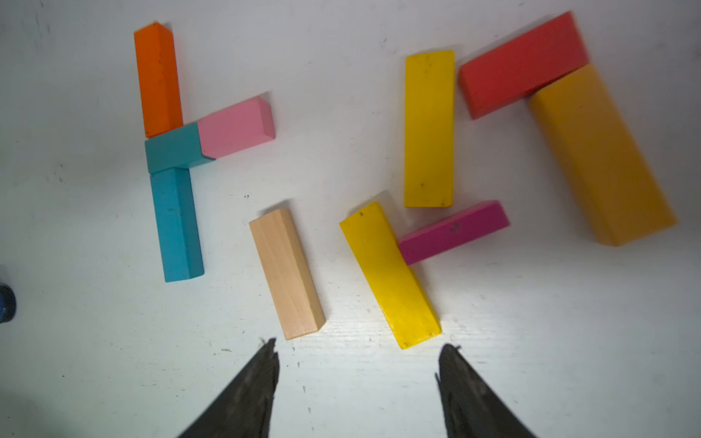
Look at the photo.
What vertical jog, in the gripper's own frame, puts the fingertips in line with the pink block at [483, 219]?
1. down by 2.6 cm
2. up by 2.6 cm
2
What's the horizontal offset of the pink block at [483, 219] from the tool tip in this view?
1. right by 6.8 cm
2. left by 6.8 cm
1
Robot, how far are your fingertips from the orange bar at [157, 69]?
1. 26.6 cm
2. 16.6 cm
1
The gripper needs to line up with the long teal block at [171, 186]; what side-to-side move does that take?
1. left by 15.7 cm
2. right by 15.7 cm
1
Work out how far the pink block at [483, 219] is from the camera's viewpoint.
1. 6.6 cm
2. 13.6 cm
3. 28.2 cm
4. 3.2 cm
2
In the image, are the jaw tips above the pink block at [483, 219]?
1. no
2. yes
1
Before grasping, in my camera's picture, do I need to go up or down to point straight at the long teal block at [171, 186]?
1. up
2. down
1
